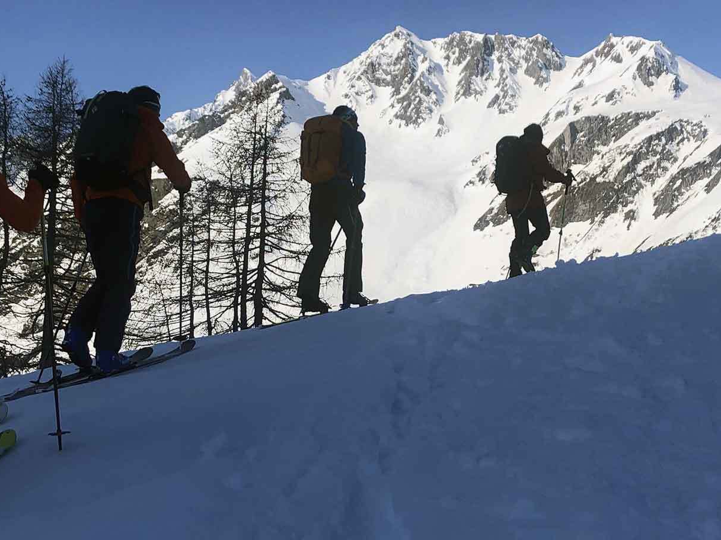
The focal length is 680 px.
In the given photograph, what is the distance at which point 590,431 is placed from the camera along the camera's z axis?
3.46m

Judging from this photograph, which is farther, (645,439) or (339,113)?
(339,113)

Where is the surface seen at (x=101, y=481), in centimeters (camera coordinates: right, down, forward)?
(-130, 106, 331)

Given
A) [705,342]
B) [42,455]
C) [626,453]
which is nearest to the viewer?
[626,453]

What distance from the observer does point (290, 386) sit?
4513mm

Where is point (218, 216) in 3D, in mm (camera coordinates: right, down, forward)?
(-4471, -1670, 20752)

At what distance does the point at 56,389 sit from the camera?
380 cm

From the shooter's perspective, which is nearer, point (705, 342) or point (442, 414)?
point (442, 414)

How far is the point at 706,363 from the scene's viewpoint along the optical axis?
4.21 metres

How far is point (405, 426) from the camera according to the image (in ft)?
12.3

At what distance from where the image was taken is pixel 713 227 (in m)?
72.3

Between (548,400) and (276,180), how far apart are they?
17378 mm

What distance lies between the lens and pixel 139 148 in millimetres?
5201

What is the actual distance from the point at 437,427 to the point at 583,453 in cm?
77

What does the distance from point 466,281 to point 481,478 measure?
7689cm

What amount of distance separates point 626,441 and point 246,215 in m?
18.1

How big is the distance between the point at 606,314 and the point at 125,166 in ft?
12.8

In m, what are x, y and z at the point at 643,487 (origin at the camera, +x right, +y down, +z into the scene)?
(1.19, 0.92, 2.95)

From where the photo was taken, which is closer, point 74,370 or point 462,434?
point 462,434

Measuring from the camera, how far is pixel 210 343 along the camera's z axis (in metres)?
7.68

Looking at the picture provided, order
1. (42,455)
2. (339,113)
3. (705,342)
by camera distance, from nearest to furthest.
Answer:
1. (42,455)
2. (705,342)
3. (339,113)

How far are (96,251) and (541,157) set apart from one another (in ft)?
22.4

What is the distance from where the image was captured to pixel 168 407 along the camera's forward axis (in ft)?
14.5
